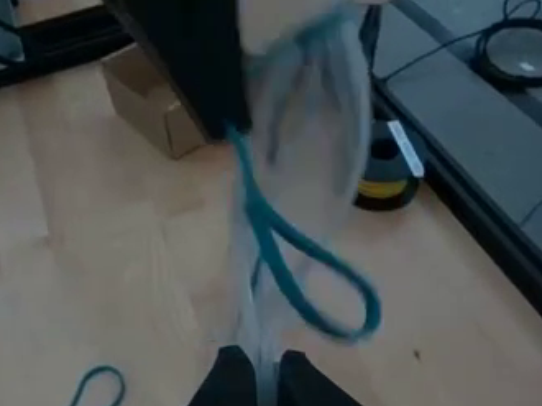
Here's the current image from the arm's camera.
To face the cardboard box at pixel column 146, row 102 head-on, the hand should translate 6.0 centimeters left and 4.1 centimeters up.
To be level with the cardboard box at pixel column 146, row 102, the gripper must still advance 37.7 centimeters.
